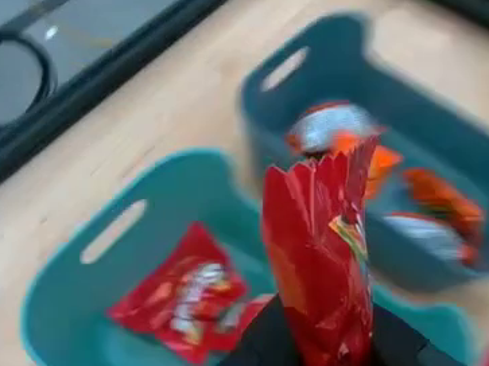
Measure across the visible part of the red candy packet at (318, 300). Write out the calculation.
Actual size ≈ 1.6 cm
Edges: (281, 300), (370, 302)
Size in pixels = √((370 - 281)² + (302 - 300)²) = 89 px
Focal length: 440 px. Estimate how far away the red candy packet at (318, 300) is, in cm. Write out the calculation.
Depth = focal length × actual size / size in pixels = 440 × 1.6 / 89 = 7.9 cm
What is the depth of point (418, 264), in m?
0.277
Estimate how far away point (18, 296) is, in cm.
28.2
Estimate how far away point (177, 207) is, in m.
0.273
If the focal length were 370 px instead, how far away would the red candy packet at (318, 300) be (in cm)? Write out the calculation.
Depth = focal length × actual size / size in pixels = 370 × 1.6 / 89 = 6.7 cm
